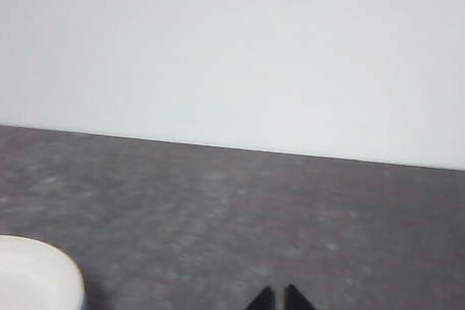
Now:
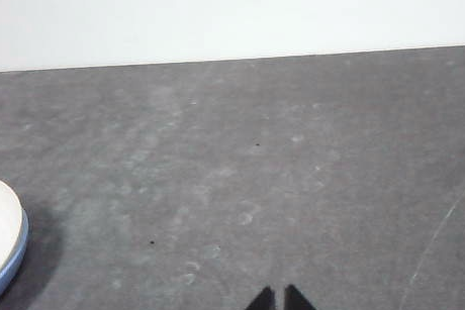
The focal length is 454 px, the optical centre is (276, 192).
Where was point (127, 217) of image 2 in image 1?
[170, 304]
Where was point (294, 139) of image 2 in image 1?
[330, 247]
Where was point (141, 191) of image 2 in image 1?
[184, 278]
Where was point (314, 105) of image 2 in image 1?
[352, 213]
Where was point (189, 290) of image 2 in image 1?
out of view
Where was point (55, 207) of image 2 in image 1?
[105, 283]
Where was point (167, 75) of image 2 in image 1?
[219, 159]
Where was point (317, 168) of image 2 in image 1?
[349, 282]
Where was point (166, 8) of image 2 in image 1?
[228, 101]
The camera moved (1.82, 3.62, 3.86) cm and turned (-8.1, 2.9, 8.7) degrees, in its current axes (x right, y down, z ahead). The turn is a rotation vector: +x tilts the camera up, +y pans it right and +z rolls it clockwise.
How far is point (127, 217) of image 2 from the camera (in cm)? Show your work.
Same point in image 1: (170, 304)
Lens distortion: small
With the camera's turn undone = (170, 304) rotated by (8.1, -2.9, -8.7) degrees = (162, 255)
Shift in y = 255 - 217 = 38 px
Pixels from centre = 255 - 192 = 63 px
Depth = (focal length * move down - pixels from centre * move ahead) / shift = (454 * 3.62 - 63 * 3.86) / 38 = (1643.48 - 243.18) / 38 = 1400.3 / 38 = 36.9 cm
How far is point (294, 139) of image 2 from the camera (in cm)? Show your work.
Same point in image 1: (330, 247)
Lens distortion: small
With the camera's turn undone = (330, 247) rotated by (8.1, -2.9, -8.7) degrees = (309, 176)
Shift in y = 176 - 139 = 37 px
Pixels from centre = 176 - 192 = -16 px
Depth = (focal length * move down - pixels from centre * move ahead) / shift = (454 * 3.62 - (-16) * 3.86) / 37 = (1643.48 - (-61.76)) / 37 = 1705.24 / 37 = 46.1 cm
